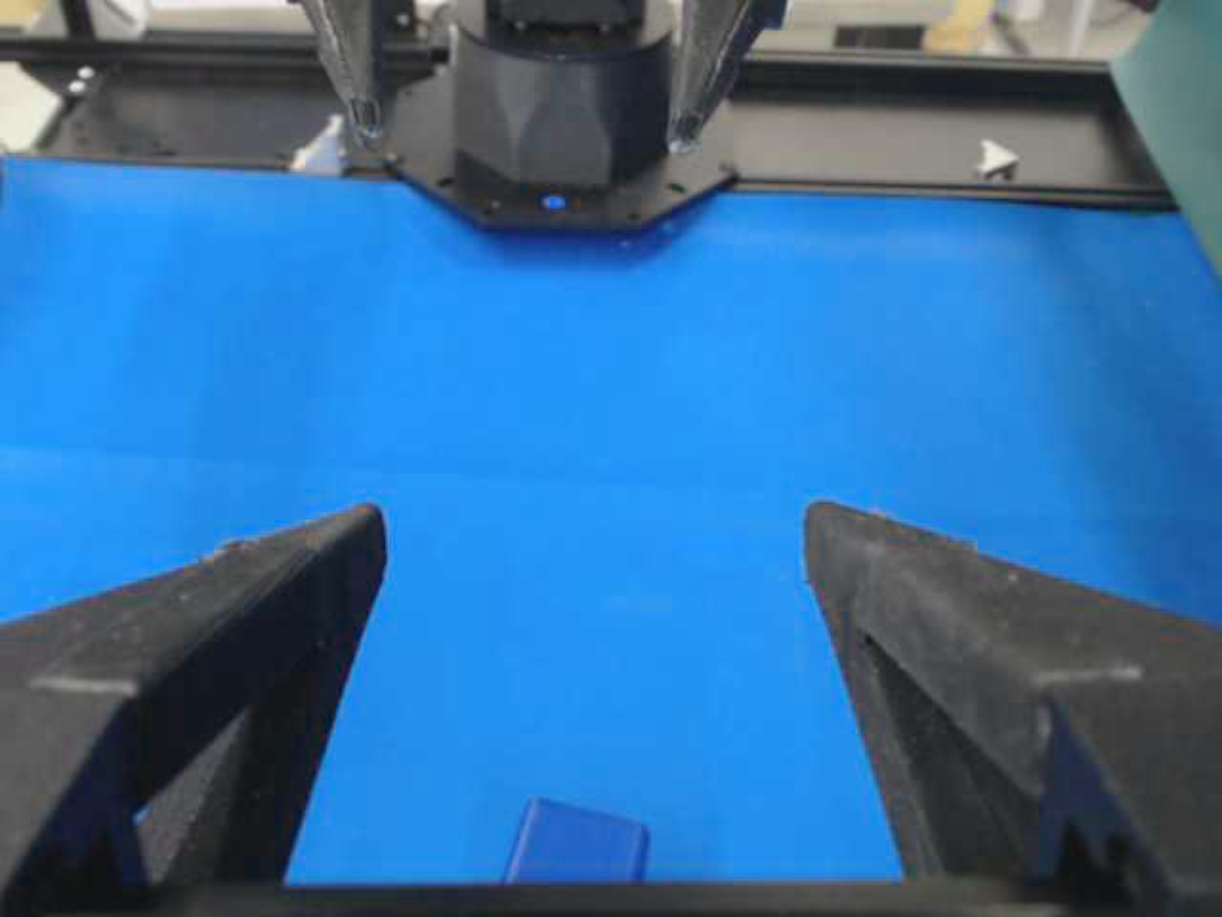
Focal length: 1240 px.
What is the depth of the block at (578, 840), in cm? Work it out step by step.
Physical size ≈ 4.0 cm
Edges: (516, 840), (650, 840)
Apparent size = 650 - 516 = 134 px
Depth = focal length * physical size / apparent size = 1240 * 4.0 / 134 = 37.0 cm
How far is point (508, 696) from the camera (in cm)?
46.2
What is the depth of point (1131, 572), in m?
0.524
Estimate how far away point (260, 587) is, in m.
0.118
